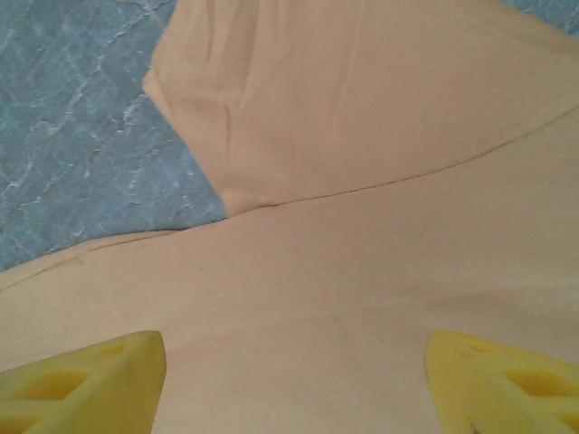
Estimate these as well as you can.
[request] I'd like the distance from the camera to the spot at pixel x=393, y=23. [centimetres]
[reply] Around 16.0 cm
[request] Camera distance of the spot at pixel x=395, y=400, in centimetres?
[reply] Around 18.4 cm
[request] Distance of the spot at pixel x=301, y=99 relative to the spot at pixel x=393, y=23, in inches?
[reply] Around 2.1 in
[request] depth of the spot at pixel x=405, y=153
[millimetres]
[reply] Around 166 mm
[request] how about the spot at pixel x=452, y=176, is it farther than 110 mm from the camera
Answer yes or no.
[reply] Yes
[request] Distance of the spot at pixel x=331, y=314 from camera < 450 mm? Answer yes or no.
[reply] Yes
